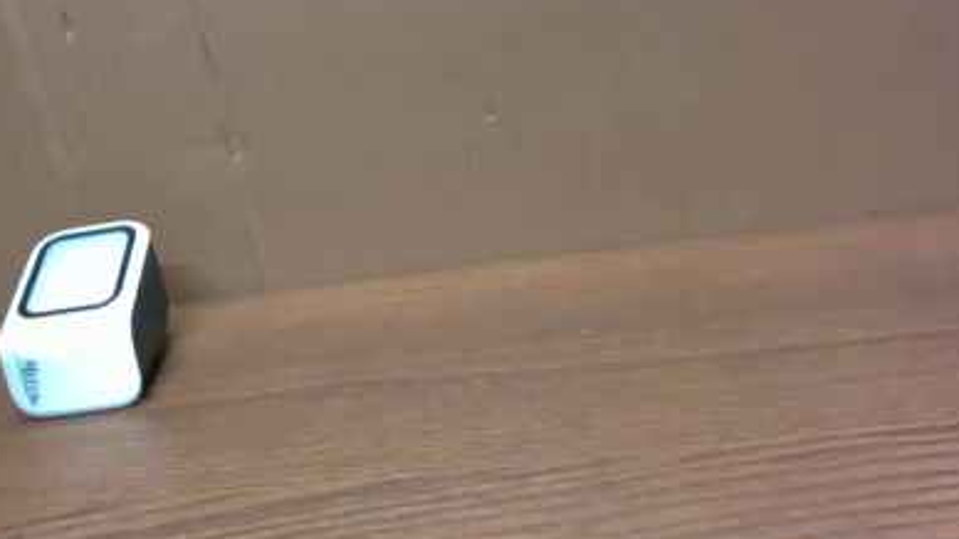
the white barcode scanner width across ... 10.9 cm
the white barcode scanner z distance from camera ... 50.6 cm
